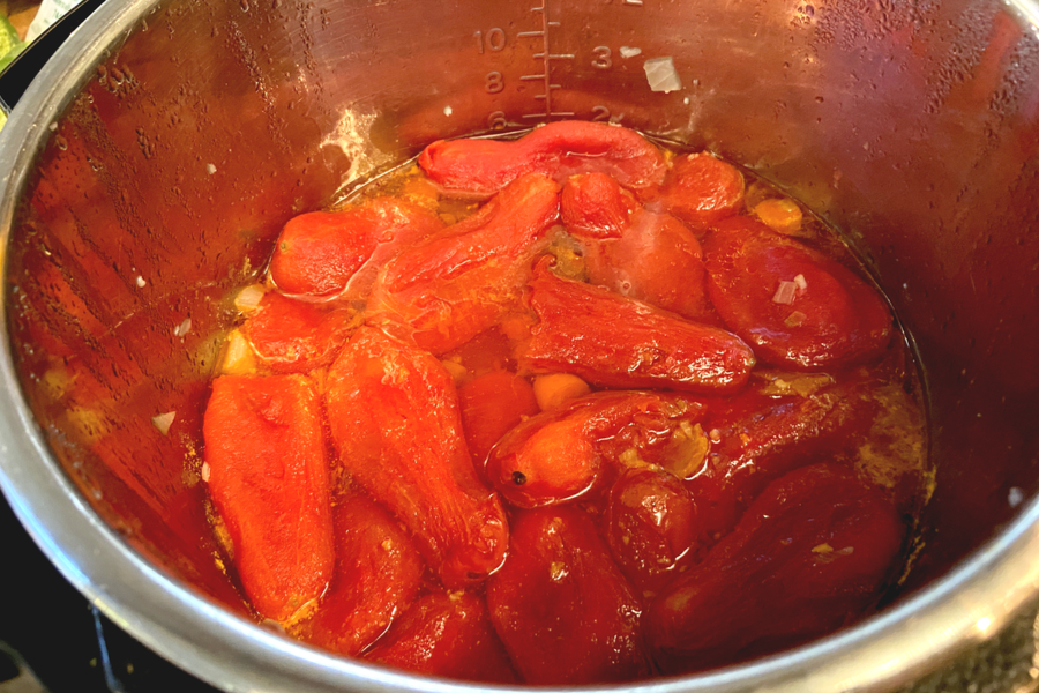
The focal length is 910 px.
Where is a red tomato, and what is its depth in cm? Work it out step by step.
Pixel: (413, 454)
Opposite edges: (351, 338), (483, 576)
Span in pixels = √((483 − 351)² + (576 − 338)²) = 272 px
Physical span ≈ 7.5 cm
Distance = focal length × physical span / span in pixels = 910 × 7.5 / 272 = 25.1 cm
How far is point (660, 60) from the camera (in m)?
0.315
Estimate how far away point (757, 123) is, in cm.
31.8
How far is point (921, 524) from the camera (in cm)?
25.0
